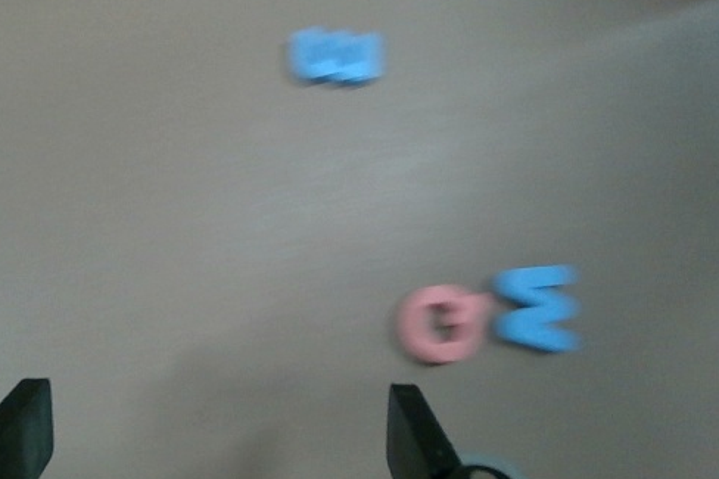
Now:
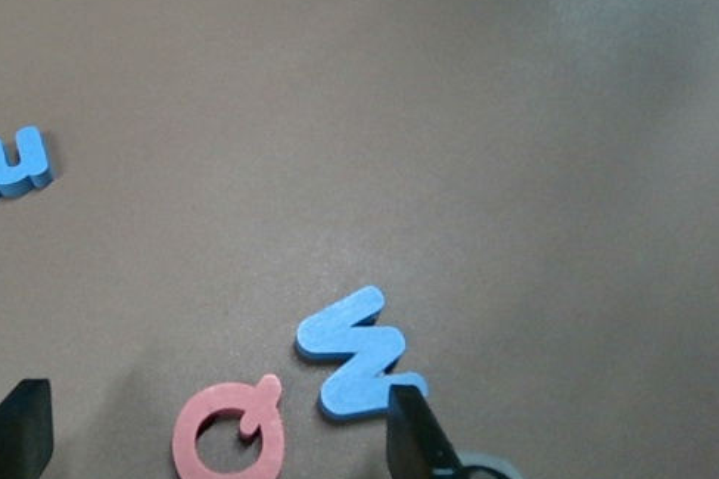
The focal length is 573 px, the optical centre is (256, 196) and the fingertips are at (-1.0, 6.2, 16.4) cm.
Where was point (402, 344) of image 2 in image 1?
[576, 310]
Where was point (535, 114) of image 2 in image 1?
out of view
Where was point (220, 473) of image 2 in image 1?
[424, 340]
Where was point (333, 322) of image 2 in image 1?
[528, 280]
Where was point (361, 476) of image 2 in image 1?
[506, 378]
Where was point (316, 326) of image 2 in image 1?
[513, 278]
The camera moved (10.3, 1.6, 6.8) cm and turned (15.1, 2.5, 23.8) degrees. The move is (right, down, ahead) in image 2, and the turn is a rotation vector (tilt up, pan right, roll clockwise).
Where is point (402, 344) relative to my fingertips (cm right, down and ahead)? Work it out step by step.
Same point in image 1: (576, 310)
Lens distortion: small
With the camera's turn undone = (576, 310) rotated by (-15.1, -2.5, -23.8) degrees = (612, 325)
Shift in x = 612 - 402 = 210 px
Pixels from centre = 612 - 256 = 356 px
Depth = (focal length * move right - pixels from centre * move ahead) / shift = (573 * 10.3 - 356 * 6.8) / 210 = (5901.9 - 2420.8) / 210 = 3481.1 / 210 = 16.6 cm
Right of the camera = (x - centre x) * depth / focal length = (402 - 256) * 16.6 / 573 = 4.2 cm
Down from the camera = (y - centre y) * depth / focal length = (344 - 196) * 16.6 / 573 = 4.3 cm
From the fingertips = (right, down, depth) - fingertips = (4.2, 4.3, 16.6) - (-1.0, 6.2, 16.4) = (5.2, -1.9, 0.2) cm
Between the fingers? no
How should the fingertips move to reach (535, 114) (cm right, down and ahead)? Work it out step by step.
Same point in image 1: out of view, so can't triangulate
Depth by eye ≈ 23.4 cm
Right of the camera = (x - centre x) * depth / focal length = (535 - 256) * 23.4 / 573 = 11.4 cm
Down from the camera = (y - centre y) * depth / focal length = (114 - 196) * 23.4 / 573 = -3.3 cm
From the fingertips = (right, down, depth) - fingertips = (11.4, -3.3, 23.4) - (-1.0, 6.2, 16.4) = (12.4, -9.5, 7.0) cm
Between the fingers? no
